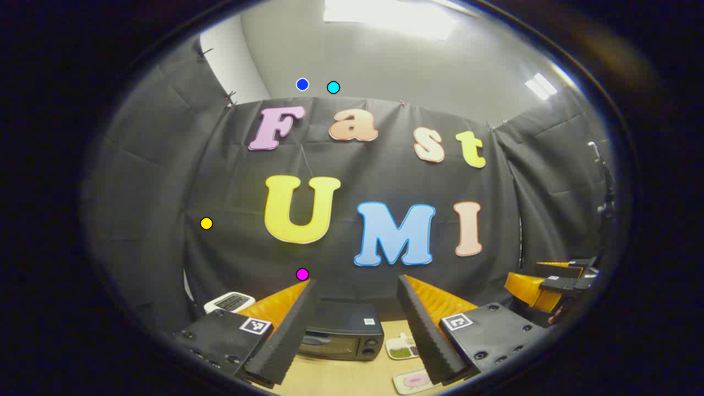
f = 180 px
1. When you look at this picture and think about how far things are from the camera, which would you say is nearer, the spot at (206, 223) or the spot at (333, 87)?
The spot at (206, 223)
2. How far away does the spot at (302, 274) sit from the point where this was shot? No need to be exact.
Approx. 68 cm
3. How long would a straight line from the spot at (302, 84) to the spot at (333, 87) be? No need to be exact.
Approx. 42 cm
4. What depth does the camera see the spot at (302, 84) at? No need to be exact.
Approx. 174 cm
